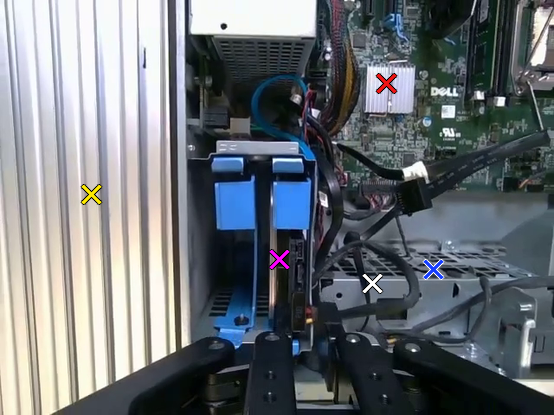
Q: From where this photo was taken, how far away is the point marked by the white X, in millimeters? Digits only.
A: 254
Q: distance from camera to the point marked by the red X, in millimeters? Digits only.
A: 305
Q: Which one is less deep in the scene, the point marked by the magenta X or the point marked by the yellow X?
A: point marked by the magenta X
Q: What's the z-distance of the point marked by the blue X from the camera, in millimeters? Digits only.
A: 280
